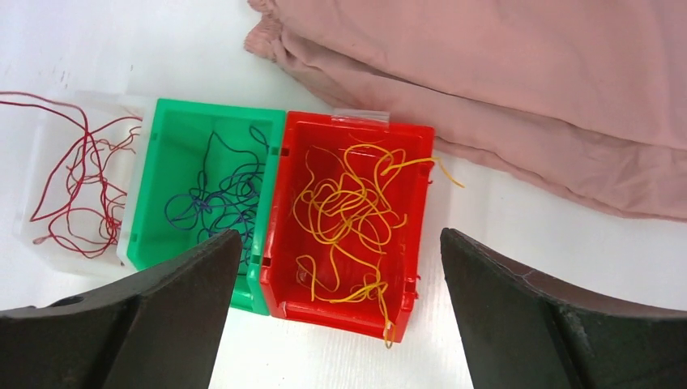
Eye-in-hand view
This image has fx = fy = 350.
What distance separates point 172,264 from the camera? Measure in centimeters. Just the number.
10.2
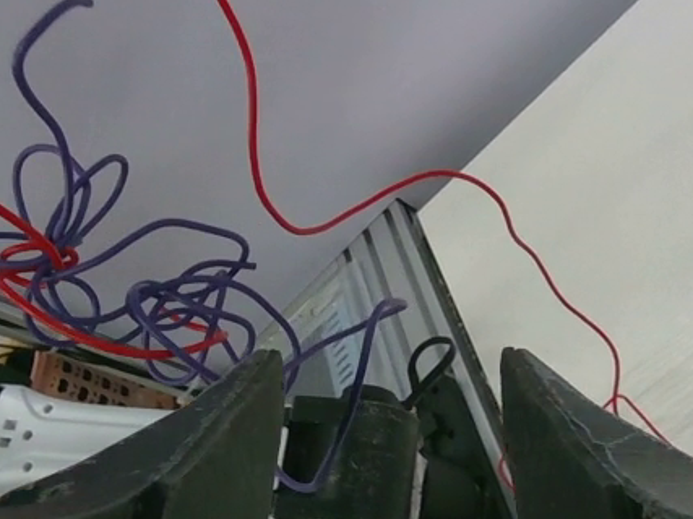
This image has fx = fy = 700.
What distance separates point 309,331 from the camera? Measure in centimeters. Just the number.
68.8
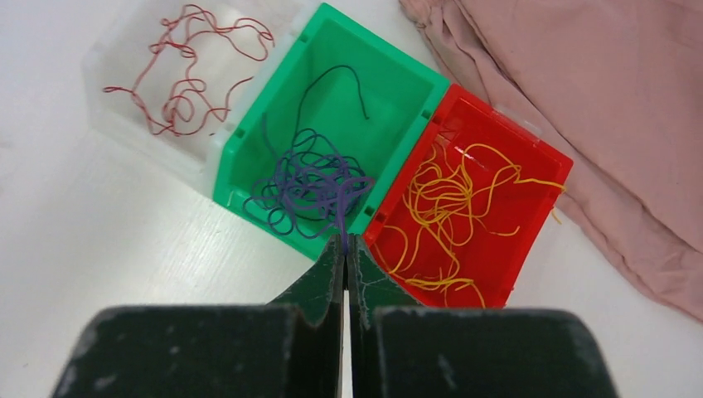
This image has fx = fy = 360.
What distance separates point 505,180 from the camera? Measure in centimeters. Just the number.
32.5
